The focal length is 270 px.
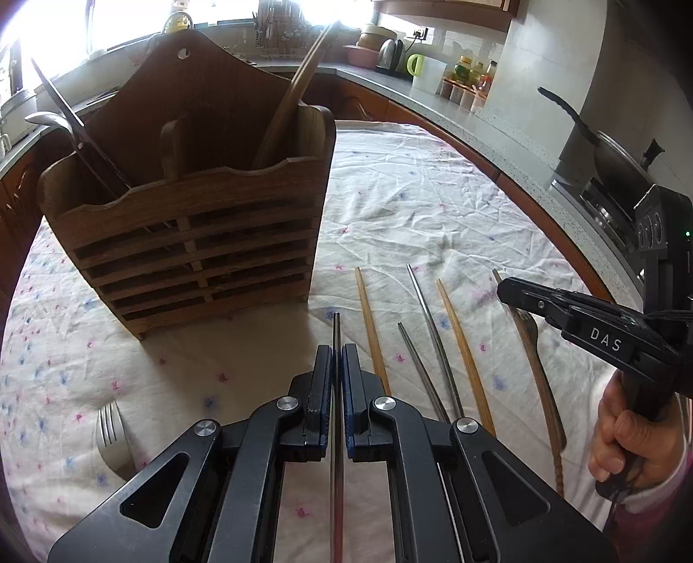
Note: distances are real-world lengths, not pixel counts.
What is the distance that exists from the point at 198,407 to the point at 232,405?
2.3 centimetres

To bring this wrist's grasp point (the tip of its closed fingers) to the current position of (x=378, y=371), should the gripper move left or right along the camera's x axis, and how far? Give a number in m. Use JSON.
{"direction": "right", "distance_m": 0.031}

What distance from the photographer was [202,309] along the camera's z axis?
164 mm

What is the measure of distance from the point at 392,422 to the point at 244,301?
0.448ft

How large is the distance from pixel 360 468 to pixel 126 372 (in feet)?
0.559

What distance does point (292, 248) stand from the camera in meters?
0.157

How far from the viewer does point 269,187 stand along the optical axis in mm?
116

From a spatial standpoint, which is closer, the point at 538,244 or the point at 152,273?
the point at 152,273

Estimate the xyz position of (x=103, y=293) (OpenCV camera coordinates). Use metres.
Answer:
(-0.135, 0.006, 0.113)

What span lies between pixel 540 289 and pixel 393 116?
0.764m

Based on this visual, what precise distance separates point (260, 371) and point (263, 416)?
10.1 cm

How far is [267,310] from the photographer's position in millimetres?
193

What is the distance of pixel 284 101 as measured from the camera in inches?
4.94

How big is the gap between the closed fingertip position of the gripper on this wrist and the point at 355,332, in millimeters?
65

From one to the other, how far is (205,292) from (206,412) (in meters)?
0.076

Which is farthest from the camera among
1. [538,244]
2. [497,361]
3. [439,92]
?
[439,92]

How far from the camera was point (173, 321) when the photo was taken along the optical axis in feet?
0.528

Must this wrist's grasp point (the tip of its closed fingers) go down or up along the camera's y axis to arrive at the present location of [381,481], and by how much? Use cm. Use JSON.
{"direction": "down", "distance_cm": 8.6}

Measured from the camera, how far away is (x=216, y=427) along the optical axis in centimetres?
6.2

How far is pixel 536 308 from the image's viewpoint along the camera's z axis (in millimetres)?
139

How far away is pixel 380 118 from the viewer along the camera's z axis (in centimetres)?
75.4

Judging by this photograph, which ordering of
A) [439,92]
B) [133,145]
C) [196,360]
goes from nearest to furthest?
[133,145], [196,360], [439,92]

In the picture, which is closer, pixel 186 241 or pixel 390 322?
pixel 186 241

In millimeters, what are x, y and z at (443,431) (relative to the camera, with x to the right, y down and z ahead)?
(32, 42, 64)

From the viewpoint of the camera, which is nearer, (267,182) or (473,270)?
(267,182)

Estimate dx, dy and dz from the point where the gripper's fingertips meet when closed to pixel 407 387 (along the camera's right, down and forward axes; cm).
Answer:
(5.2, 3.7, 4.1)

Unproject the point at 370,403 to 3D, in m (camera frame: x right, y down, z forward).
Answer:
(0.012, 0.036, 0.076)
